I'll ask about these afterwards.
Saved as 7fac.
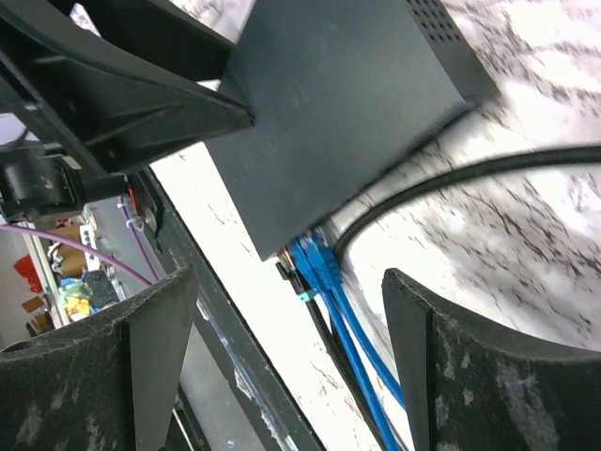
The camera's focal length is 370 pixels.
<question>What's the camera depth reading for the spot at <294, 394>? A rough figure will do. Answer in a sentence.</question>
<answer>The spot at <294, 394> lies at roughly 314 millimetres from the camera.</answer>
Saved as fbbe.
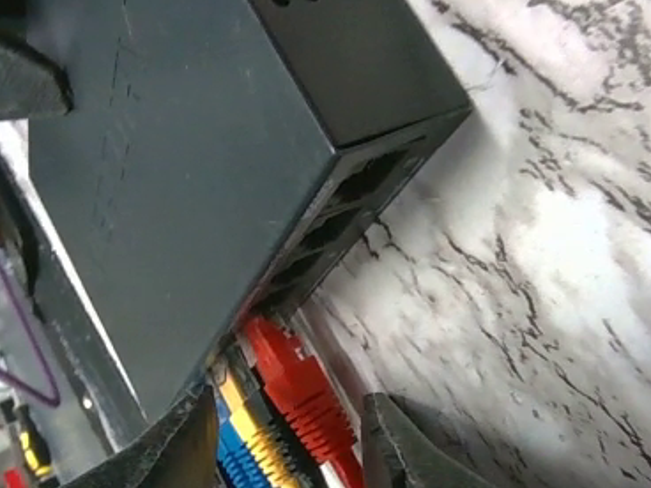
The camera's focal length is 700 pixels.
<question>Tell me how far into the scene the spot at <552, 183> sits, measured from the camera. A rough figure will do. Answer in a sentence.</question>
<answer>In camera coordinates, the spot at <552, 183> has a depth of 94 millimetres.</answer>
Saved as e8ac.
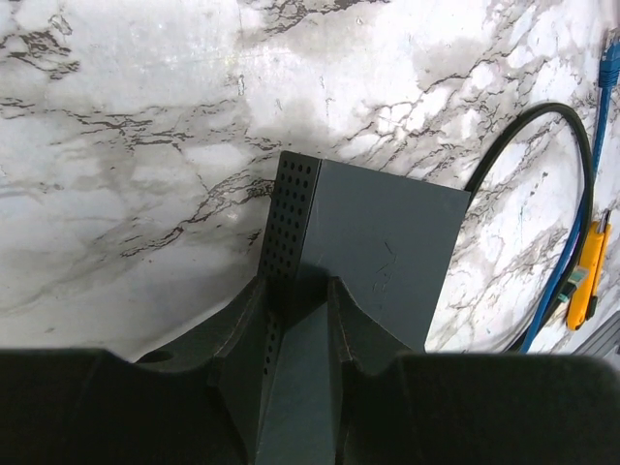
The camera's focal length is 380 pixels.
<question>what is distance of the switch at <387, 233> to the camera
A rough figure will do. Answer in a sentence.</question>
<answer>Measured from the camera, the switch at <387, 233> is 160 millimetres away.</answer>
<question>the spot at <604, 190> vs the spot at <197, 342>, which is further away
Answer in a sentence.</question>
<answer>Comparing how far the spot at <604, 190> and the spot at <197, 342> are from the camera, the farther is the spot at <604, 190>.</answer>
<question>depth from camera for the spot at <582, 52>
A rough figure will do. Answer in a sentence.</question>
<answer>The spot at <582, 52> sits 270 millimetres from the camera.</answer>
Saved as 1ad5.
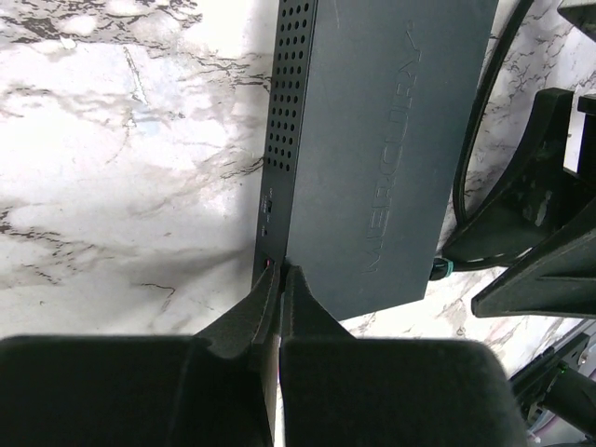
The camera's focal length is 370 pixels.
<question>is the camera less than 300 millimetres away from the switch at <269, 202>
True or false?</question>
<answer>True.</answer>
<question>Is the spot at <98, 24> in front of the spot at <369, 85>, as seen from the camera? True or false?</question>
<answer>True.</answer>
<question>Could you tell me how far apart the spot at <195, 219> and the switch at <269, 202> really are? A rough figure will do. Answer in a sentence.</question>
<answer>The actual distance between the spot at <195, 219> and the switch at <269, 202> is close to 31 millimetres.</answer>
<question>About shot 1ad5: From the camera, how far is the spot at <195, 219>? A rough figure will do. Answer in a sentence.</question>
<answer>Looking through the camera, the spot at <195, 219> is about 146 millimetres away.</answer>
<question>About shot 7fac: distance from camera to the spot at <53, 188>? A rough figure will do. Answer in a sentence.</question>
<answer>Judging by eye, the spot at <53, 188> is 402 millimetres from the camera.</answer>
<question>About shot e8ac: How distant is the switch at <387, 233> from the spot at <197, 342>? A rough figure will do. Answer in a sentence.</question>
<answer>The vector from the spot at <197, 342> to the switch at <387, 233> has a length of 99 millimetres.</answer>
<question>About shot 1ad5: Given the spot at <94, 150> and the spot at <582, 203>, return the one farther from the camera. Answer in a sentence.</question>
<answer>Of the spot at <94, 150> and the spot at <582, 203>, the camera is farther from the spot at <582, 203>.</answer>
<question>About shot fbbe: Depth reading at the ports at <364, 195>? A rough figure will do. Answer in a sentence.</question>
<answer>The ports at <364, 195> are at a depth of 109 millimetres.</answer>
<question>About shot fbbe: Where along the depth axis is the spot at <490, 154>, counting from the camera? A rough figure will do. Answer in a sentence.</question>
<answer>The distance between the camera and the spot at <490, 154> comes out to 101 millimetres.</answer>
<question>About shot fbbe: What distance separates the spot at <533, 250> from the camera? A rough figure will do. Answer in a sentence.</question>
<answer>The estimated depth of the spot at <533, 250> from the camera is 100 millimetres.</answer>
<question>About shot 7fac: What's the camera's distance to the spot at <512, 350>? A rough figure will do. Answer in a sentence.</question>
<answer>The camera is separated from the spot at <512, 350> by 65 millimetres.</answer>
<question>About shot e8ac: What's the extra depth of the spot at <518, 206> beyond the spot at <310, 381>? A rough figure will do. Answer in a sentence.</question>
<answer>Subtracting the depth of the spot at <310, 381> from that of the spot at <518, 206> gives 122 millimetres.</answer>
